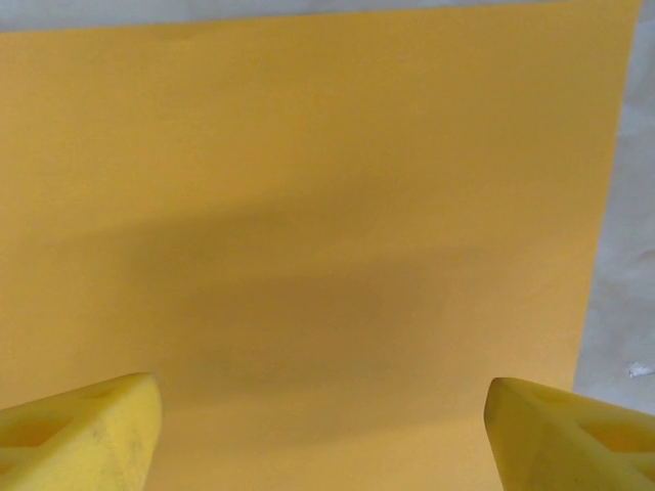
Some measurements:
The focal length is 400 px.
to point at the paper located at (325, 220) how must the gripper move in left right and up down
0.0 inches to the right / 1.1 inches up
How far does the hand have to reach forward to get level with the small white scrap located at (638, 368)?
approx. 1.6 inches
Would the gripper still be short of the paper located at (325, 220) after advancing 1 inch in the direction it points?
yes
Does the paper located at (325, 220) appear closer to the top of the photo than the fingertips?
yes
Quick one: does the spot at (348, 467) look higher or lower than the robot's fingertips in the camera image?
lower
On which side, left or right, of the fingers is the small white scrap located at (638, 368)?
right
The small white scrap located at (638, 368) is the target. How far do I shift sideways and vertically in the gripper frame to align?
4.4 inches to the right / 1.1 inches down
